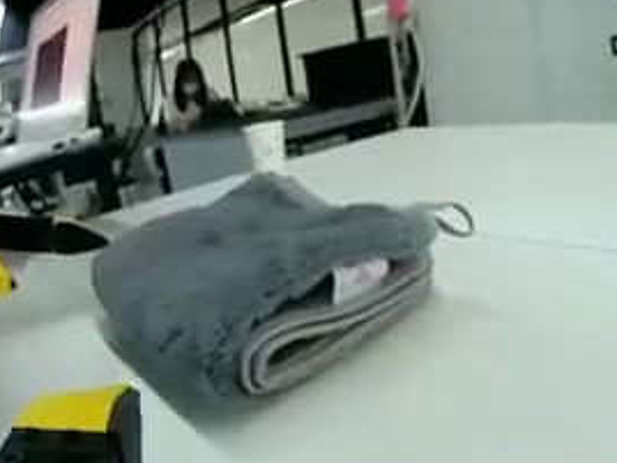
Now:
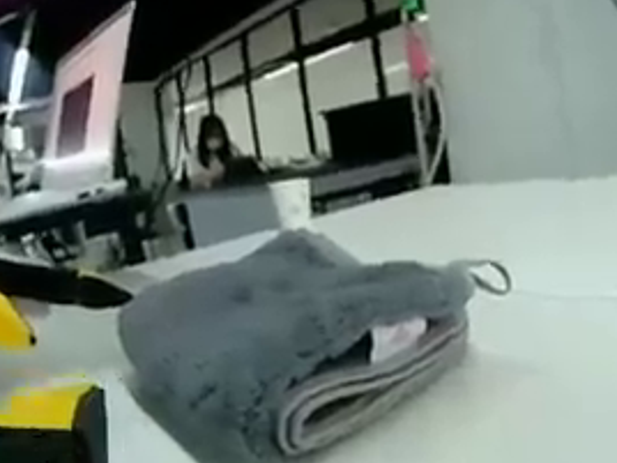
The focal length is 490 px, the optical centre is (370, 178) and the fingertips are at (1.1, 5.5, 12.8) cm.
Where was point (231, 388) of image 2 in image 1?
[197, 330]
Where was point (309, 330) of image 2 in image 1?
[272, 272]
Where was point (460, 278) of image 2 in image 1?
[422, 220]
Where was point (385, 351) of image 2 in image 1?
[347, 292]
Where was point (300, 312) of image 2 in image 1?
[265, 254]
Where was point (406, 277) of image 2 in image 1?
[368, 219]
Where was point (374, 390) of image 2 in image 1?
[335, 330]
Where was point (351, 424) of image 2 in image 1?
[312, 365]
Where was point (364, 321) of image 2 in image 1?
[325, 262]
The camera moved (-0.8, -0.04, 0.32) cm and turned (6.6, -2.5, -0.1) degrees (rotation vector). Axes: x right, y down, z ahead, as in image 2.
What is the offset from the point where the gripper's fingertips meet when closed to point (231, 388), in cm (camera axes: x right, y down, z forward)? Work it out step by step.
Same point in image 1: (197, 330)
Lens distortion: significant, but it mostly cancels in the depth
With the camera's turn undone = (197, 330) rotated by (-6.6, 2.5, 0.1) degrees = (213, 391)
Parallax in x = 213 − 231 = -18 px
Pixels from centre = 213 − 370 = -157 px
Depth = (focal length × move right − pixels from centre × move ahead) ÷ parallax = (490 × (-0.8) − (-157) × 0.32) ÷ (-18) = (-392 − (-50.24)) ÷ (-18) = -341.76 ÷ (-18) = 19.0 cm
Right of the camera ≈ -6.0 cm
Down from the camera ≈ 9.0 cm
From the fingertips = (right, down, depth) − fingertips = (-6.0, 9.0, 19.0) − (1.1, 5.5, 12.8) = (-7.1, 3.5, 6.2) cm
If I closed now, would that point be between the fingertips? no
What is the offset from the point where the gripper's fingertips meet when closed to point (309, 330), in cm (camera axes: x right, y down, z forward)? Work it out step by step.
Same point in image 1: (272, 272)
Lens distortion: small
With the camera's turn undone = (272, 272) rotated by (-6.6, 2.5, 0.1) degrees = (291, 331)
Parallax in x = 291 − 309 = -18 px
Pixels from centre = 291 − 370 = -79 px
Depth = (focal length × move right − pixels from centre × move ahead) ÷ parallax = (490 × (-0.8) − (-79) × 0.32) ÷ (-18) = (-392 − (-25.28)) ÷ (-18) = -366.72 ÷ (-18) = 20.4 cm
Right of the camera ≈ -2.6 cm
Down from the camera ≈ 6.6 cm
From the fingertips = (right, down, depth) − fingertips = (-2.6, 6.6, 20.4) − (1.1, 5.5, 12.8) = (-3.7, 1.1, 7.6) cm
If I closed now, would that point be between the fingertips? no
